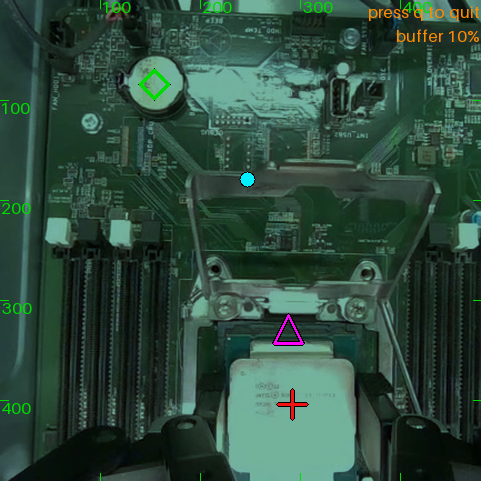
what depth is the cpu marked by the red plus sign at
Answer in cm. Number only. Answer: 15
